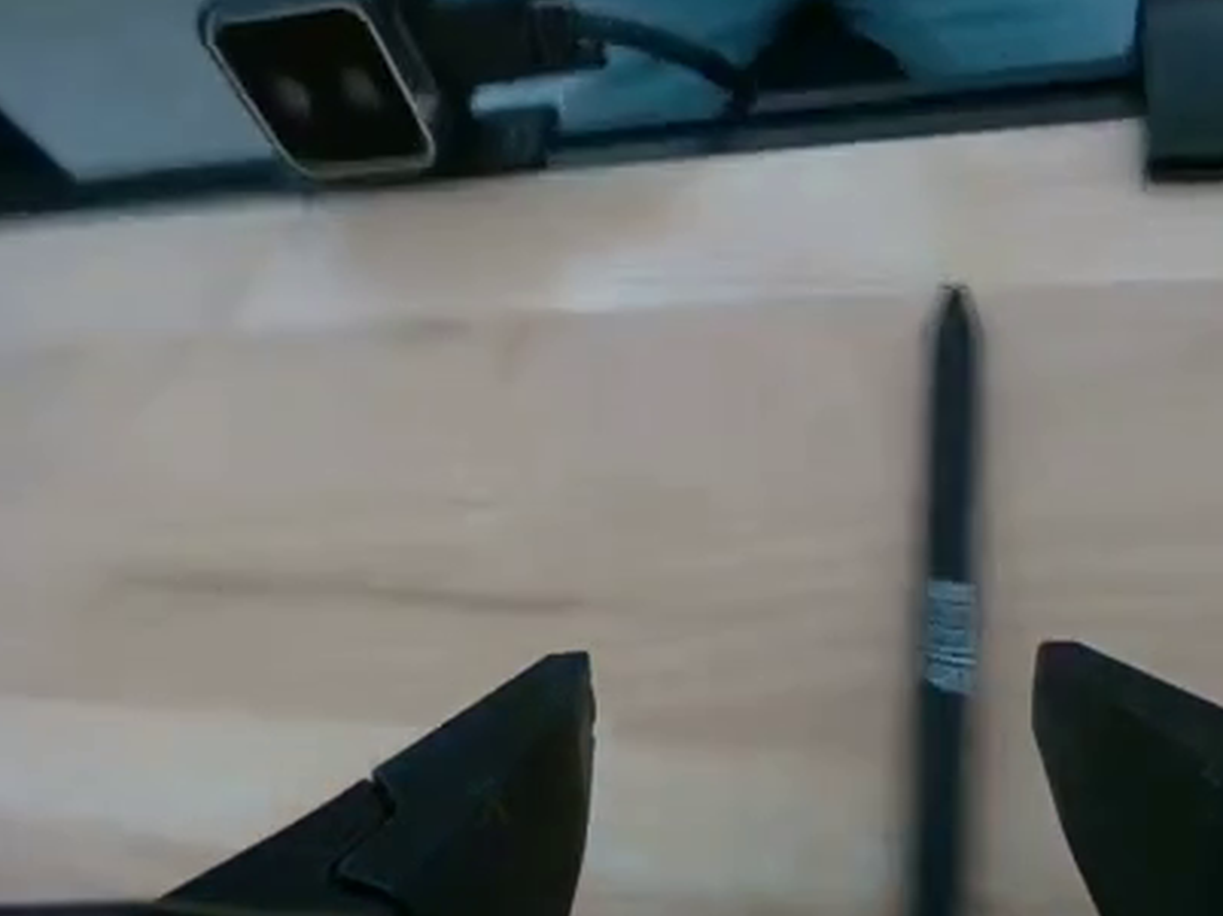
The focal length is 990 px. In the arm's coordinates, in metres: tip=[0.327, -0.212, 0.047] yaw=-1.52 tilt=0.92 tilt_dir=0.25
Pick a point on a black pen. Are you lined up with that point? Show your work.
Black pen: at (944, 634)
Going straight down, the gripper lands at: (868, 797)
Gap right in the picture ≈ 0.014 m
Gap up in the picture ≈ 0.025 m
Picture right, in the arm's axes = (cos(yaw), sin(yaw)) = (cos(-1.52), sin(-1.52)) = (0.051, -0.999)
Picture up, in the arm's axes = (-sin(yaw), cos(yaw)) = (0.999, 0.051)
Move = gap right × picture right + gap up × picture up = 0.014 × (0.051, -0.999) + 0.025 × (0.999, 0.051) = (0.026, -0.013) m
Target = tip + move = (0.327, -0.212) + (0.026, -0.013) = (0.353, -0.225) m
Length of the move = √(0.026² + (-0.013)²) = 0.029 m
Lined up (within 0.02 m)? 0.029 ≥ 0.02, so no
